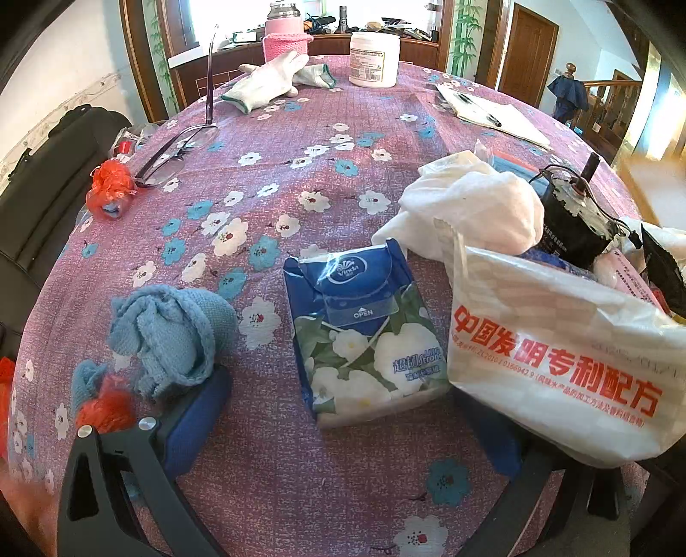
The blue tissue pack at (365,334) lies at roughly 10 cm from the camera.
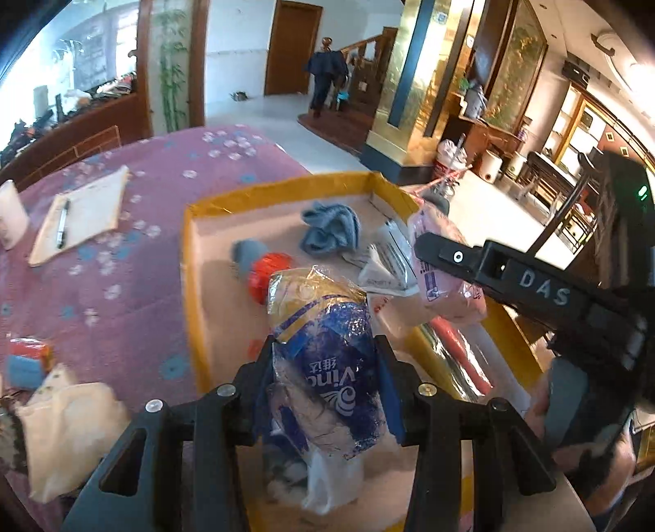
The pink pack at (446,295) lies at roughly 13 cm from the camera.
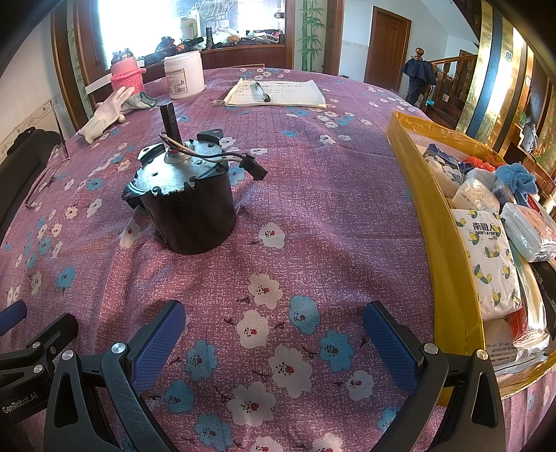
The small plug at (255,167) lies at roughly 9 cm from the camera.
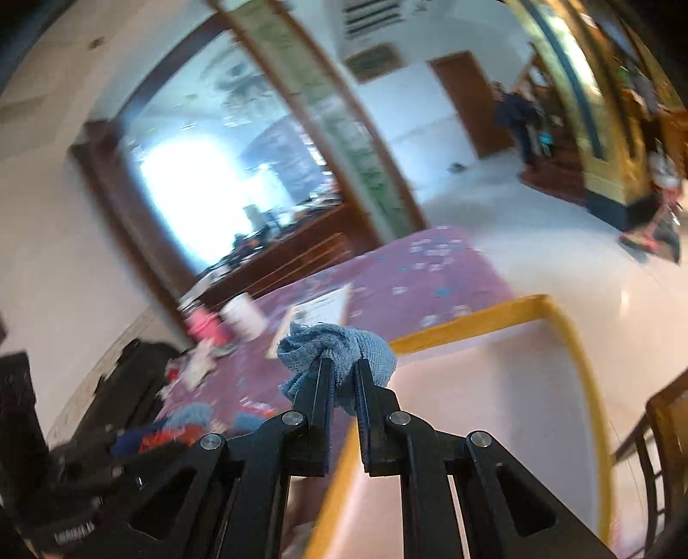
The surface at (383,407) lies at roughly 8 cm from the camera.
